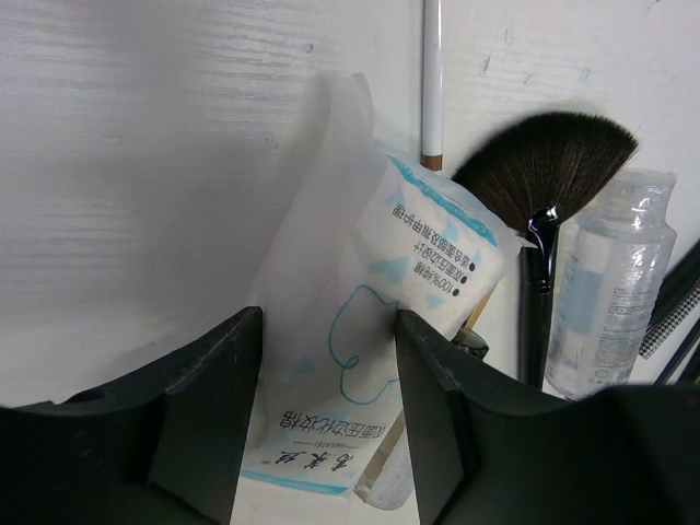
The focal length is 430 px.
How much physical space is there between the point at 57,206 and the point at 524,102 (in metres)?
0.171

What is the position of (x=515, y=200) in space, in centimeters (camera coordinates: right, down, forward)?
(7.3, -3.0, 18.3)

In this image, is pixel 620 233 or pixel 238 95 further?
pixel 620 233

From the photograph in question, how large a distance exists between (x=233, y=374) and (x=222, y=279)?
0.050 metres

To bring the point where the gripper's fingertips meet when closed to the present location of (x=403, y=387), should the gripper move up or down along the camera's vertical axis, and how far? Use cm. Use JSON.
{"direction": "down", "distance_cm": 2.2}

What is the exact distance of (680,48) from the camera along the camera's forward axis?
18.8cm

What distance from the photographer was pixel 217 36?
12.3 cm

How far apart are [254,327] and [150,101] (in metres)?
0.075

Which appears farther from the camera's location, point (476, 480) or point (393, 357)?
point (393, 357)

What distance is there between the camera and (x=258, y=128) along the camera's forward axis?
13.8cm

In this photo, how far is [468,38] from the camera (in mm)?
151

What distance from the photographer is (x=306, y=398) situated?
0.141 metres

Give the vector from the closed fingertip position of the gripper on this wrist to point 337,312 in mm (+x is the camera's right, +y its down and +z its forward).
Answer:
(3, -3, -14)

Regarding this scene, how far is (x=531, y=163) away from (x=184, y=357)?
151mm

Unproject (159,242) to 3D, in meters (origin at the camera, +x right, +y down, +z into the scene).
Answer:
(-0.062, -0.009, 0.142)

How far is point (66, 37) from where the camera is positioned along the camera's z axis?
0.111m

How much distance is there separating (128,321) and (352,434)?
3.50 inches

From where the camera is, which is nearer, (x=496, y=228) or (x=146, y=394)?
(x=146, y=394)

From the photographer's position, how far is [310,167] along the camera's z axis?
0.150 metres

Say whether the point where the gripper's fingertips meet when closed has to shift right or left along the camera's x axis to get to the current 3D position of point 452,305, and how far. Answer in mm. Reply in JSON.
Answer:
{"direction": "right", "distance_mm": 42}

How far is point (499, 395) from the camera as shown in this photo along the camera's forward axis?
0.075m

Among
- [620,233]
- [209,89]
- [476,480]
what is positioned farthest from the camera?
[620,233]

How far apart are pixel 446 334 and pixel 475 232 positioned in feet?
0.124

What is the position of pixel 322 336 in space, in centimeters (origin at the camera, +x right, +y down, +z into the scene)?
(-0.8, 2.1, 13.6)

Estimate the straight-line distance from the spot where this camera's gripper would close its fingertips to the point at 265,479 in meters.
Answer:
0.062

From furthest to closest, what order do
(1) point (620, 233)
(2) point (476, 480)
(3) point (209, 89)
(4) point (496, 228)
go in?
(1) point (620, 233) → (4) point (496, 228) → (3) point (209, 89) → (2) point (476, 480)

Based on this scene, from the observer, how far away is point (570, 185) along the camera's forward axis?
184 millimetres
